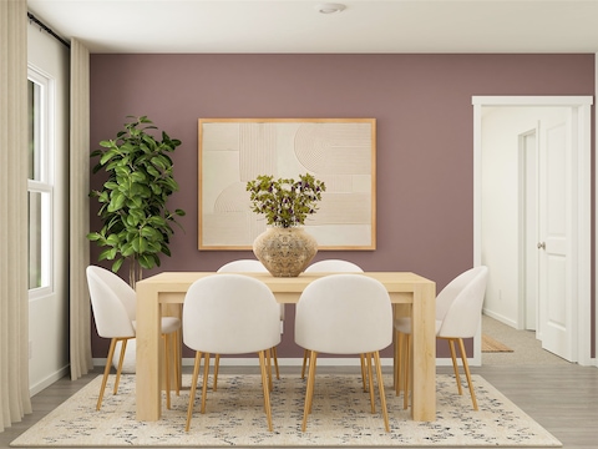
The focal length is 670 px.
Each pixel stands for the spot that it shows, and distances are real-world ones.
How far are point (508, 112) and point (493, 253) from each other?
173 cm

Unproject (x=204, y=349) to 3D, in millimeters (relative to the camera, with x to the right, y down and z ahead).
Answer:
(-482, 642, 3428)

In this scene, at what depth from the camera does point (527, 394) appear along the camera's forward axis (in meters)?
4.37

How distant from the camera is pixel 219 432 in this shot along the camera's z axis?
3.46m

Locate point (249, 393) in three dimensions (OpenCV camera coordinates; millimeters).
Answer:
(-316, 1084, 4296)

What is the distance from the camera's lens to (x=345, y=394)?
426 centimetres

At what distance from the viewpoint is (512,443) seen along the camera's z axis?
3.27 metres

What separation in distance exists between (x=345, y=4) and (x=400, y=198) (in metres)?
1.74

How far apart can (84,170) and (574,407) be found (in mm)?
3789

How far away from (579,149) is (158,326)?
3719 mm

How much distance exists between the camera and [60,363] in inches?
193

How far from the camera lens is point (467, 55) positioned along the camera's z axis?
5.38 metres

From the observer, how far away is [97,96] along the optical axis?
5.34 meters

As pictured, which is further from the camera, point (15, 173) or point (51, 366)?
point (51, 366)

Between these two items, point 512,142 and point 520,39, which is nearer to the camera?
point 520,39

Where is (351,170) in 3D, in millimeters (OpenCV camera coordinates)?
(422, -432, 5334)

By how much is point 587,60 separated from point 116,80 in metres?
3.78

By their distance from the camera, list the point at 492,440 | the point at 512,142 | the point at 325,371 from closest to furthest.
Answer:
the point at 492,440, the point at 325,371, the point at 512,142

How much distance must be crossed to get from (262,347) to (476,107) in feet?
9.77

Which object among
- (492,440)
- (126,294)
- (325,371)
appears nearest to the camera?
(492,440)

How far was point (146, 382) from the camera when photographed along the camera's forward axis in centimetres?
360

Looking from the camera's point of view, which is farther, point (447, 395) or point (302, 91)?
point (302, 91)

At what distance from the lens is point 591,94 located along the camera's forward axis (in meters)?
5.38
